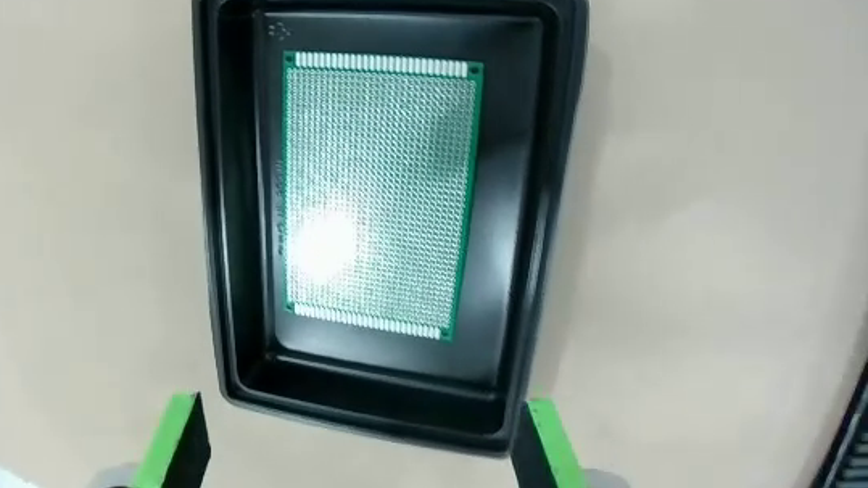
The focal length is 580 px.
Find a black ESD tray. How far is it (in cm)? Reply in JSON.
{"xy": [422, 390], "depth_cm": 25.9}
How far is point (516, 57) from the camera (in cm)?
19.8
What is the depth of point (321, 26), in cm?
21.5
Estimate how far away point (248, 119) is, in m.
0.231
